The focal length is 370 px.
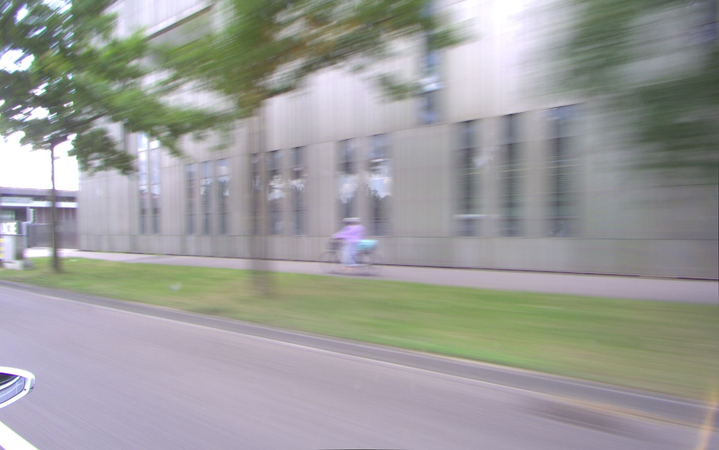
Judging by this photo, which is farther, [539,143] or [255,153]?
[539,143]

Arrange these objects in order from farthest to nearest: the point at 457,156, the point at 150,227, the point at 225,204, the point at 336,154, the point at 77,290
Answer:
the point at 150,227 > the point at 225,204 > the point at 336,154 > the point at 457,156 > the point at 77,290

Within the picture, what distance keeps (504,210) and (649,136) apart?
6053mm

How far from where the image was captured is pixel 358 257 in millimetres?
11320

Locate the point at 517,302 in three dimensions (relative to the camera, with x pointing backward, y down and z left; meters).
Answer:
(-7.40, 1.37, -3.17)

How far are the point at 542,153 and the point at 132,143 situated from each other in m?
23.1

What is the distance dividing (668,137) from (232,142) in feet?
28.8

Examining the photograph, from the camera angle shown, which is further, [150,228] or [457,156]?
[150,228]

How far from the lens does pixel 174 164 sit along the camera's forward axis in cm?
2051

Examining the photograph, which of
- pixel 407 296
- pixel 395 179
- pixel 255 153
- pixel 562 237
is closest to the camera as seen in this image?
pixel 255 153

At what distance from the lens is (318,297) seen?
25.3 ft

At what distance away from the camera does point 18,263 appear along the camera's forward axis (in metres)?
14.3

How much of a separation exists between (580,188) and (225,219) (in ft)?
49.9

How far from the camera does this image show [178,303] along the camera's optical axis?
7194mm

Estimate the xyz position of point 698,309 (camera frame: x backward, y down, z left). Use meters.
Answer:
(-6.37, 1.30, -5.87)

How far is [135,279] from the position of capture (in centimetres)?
1088

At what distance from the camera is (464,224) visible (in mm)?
12145

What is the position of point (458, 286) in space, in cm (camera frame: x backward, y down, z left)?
(-911, 130, -244)

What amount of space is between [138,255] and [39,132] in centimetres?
877

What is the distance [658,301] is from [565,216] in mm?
4246

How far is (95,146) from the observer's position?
15.8m

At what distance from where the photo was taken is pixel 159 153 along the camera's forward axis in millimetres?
21150

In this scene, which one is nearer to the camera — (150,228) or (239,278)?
(239,278)
